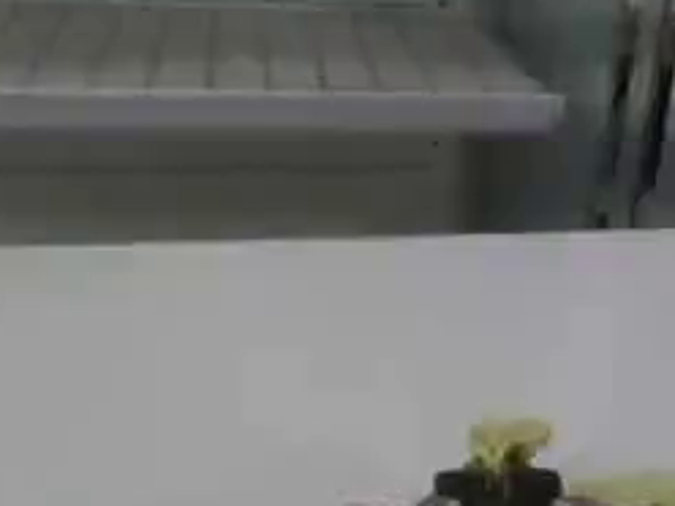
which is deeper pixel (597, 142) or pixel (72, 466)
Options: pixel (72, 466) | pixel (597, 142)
pixel (597, 142)
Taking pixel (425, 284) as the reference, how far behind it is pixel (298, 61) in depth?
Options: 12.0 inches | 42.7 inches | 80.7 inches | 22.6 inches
22.6 inches
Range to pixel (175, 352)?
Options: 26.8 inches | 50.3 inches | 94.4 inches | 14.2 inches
14.2 inches
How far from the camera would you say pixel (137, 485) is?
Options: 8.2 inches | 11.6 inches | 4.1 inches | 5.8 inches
11.6 inches
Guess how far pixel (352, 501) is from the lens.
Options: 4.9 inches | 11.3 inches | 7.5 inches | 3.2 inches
11.3 inches
